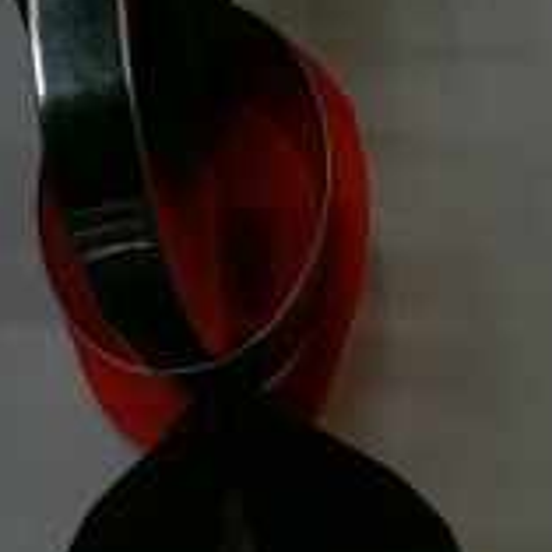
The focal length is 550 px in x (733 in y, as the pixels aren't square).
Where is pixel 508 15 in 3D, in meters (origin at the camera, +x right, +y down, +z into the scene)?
(0.090, -0.076, 0.230)

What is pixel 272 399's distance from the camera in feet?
0.422

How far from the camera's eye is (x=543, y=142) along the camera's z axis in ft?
0.672

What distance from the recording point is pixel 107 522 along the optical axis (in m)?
0.079

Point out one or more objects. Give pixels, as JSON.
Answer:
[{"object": "round metal cutter", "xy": [110, 170]}, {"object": "red dough ring", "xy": [318, 226]}]

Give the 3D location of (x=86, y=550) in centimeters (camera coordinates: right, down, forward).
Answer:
(-2.6, 2.9, 7.3)

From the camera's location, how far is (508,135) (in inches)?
8.06

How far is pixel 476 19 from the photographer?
0.227 m

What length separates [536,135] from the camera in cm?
20.6

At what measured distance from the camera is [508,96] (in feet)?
0.696

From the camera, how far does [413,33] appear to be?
0.221m
